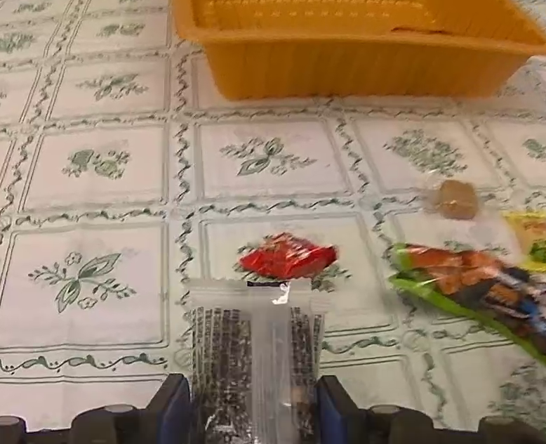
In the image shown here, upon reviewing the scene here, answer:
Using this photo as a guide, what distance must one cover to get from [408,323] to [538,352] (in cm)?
6.5

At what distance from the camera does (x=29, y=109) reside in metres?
0.332

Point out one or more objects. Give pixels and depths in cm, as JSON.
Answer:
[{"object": "small red packet", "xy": [287, 258], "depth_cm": 23.3}, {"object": "yellow packet", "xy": [540, 240], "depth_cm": 26.0}, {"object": "green-and-orange packet", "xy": [480, 293], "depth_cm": 22.1}, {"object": "orange tray", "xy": [361, 68], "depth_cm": 32.9}, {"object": "brown candy", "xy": [455, 198], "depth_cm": 28.0}]

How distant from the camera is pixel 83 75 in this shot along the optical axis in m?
0.362

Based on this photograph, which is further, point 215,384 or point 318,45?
point 318,45

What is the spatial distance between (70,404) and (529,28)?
1.275ft

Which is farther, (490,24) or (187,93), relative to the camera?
(490,24)

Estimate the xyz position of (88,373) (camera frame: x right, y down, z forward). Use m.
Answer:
(-0.077, 0.062, 0.202)

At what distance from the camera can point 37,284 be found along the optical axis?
23.1cm

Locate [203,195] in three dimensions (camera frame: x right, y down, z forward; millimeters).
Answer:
(-37, -14, 280)

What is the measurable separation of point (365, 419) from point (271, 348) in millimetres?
56

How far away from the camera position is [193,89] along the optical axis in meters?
0.354

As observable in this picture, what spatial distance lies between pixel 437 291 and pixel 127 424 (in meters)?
0.167

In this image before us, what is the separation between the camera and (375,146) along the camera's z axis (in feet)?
1.055

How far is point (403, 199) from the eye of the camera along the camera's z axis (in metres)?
0.289

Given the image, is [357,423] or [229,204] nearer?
[357,423]

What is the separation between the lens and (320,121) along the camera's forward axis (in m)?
0.336

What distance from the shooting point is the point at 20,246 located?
0.247 m
